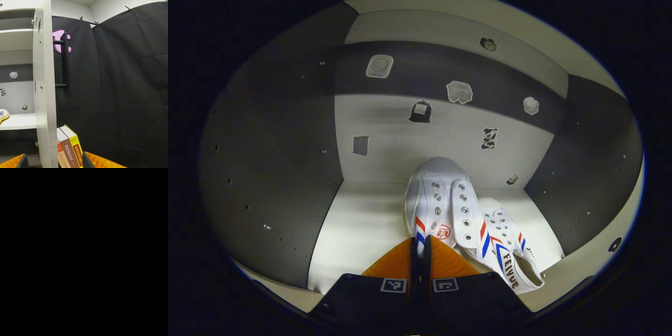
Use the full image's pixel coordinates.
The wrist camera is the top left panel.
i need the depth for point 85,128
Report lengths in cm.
Approx. 99.7 centimeters.

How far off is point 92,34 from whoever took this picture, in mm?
Approx. 1220 millimeters.

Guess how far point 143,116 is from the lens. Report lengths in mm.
Approx. 786 millimeters.

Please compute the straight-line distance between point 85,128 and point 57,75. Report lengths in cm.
Approx. 60.0 centimeters.

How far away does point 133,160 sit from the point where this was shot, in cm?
Approx. 72.6 centimeters.

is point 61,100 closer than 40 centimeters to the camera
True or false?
False.

